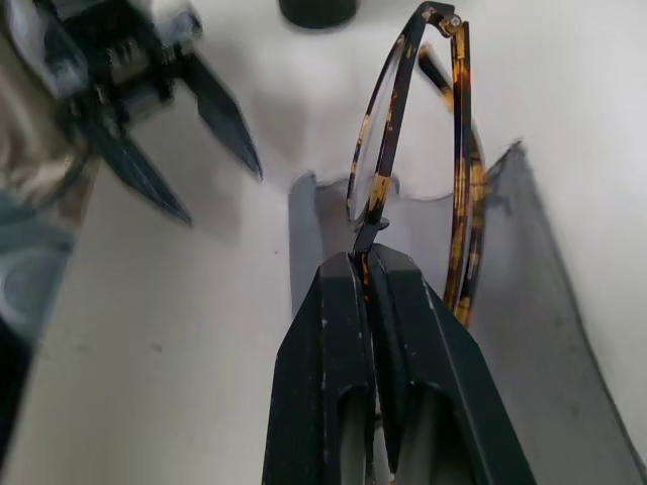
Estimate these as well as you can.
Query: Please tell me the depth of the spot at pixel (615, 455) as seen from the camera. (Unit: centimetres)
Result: 14.5 centimetres.
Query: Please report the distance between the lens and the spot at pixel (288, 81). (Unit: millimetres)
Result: 265 millimetres.
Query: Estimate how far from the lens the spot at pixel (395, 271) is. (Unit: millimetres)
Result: 78 millimetres.
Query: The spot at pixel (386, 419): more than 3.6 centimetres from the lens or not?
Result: Yes.
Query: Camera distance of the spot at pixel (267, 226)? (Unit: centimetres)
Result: 21.4 centimetres.
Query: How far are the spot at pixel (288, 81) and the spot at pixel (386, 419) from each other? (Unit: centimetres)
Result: 24.4 centimetres.
